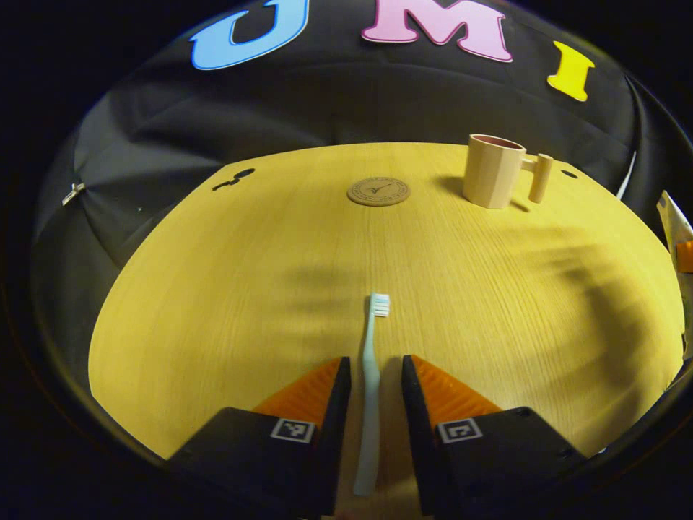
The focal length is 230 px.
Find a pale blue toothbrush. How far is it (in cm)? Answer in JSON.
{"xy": [369, 375], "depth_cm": 13.2}
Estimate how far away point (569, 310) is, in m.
0.159
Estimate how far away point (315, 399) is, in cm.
8.8
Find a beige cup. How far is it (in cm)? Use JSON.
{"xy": [493, 172], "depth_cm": 23.7}
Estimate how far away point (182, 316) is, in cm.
16.8
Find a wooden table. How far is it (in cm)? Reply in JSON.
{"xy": [219, 289], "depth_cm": 19.6}
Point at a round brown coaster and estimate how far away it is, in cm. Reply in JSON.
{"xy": [378, 191], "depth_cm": 31.9}
